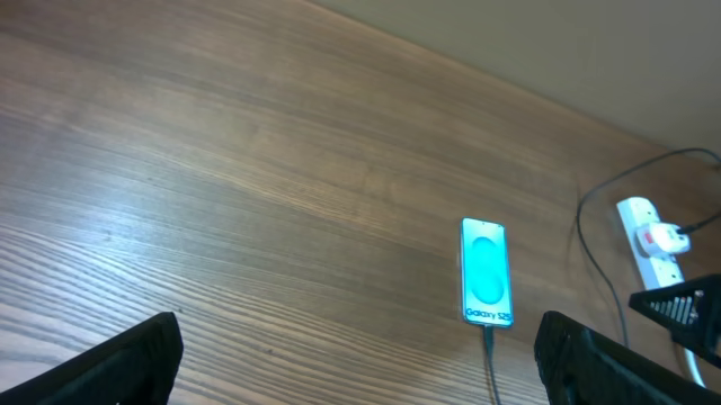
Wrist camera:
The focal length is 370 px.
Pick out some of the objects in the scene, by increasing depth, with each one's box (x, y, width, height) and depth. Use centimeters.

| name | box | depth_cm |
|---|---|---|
| black cable | [482, 326, 19, 79] | 46.6 |
| smartphone | [460, 218, 54, 109] | 47.8 |
| white power plug | [635, 222, 56, 36] | 54.9 |

